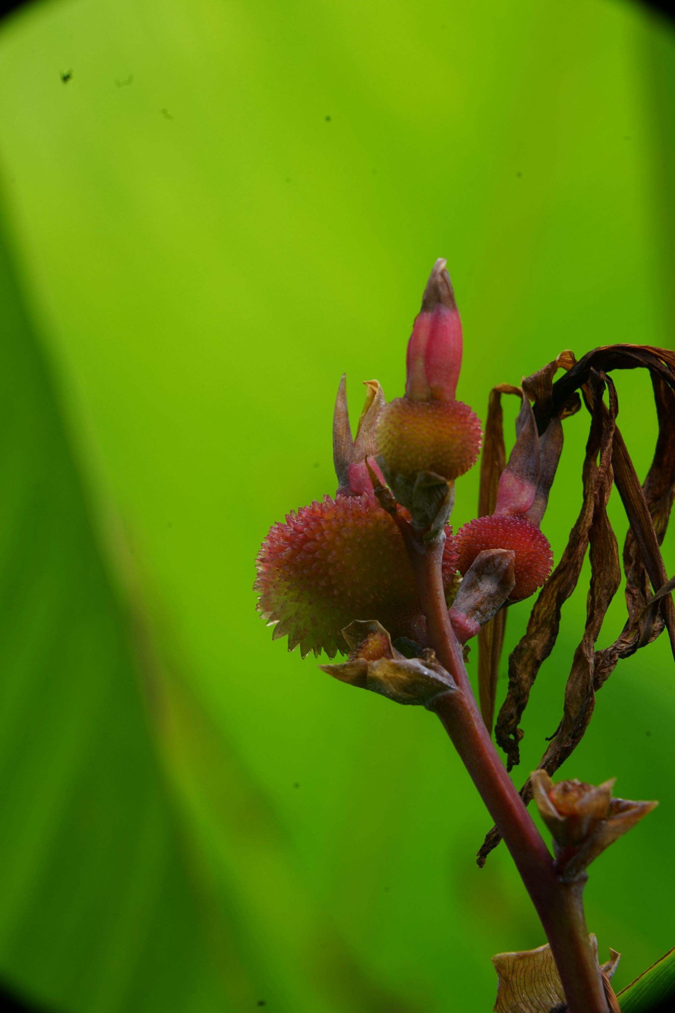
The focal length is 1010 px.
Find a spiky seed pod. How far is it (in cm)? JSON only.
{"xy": [337, 572], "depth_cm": 12.5}
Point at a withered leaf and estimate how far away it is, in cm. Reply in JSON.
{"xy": [555, 600], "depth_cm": 14.1}
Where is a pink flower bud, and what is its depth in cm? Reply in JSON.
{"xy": [435, 342], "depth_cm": 11.3}
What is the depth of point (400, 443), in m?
0.112
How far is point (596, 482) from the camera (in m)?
0.142
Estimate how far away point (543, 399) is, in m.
0.150
